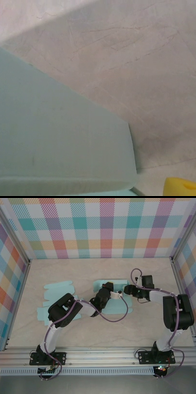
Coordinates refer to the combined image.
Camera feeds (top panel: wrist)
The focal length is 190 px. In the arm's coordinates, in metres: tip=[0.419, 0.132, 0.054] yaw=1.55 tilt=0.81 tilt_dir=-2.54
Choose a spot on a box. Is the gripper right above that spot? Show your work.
Box: at (45, 130)
Going straight down, the gripper lands at: (103, 188)
Offset right in the image: about -0.001 m
Offset up in the image: about 0.025 m
Image right, in the arm's axes = (cos(yaw), sin(yaw)) = (cos(1.55), sin(1.55)) = (0.021, 1.000)
Image up, in the arm's axes = (-sin(yaw), cos(yaw)) = (-1.000, 0.021)
Move = offset right * image right + offset up * image up = -0.001 * (0.021, 1.000) + 0.025 * (-1.000, 0.021) = (-0.025, 0.000) m
Target = tip + move = (0.419, 0.132) + (-0.025, 0.000) = (0.394, 0.132) m
Distance to move = sqrt((-0.025)^2 + 0.000^2) = 0.025 m
Lined up (within 0.02 m)? 0.025 >= 0.02, so no
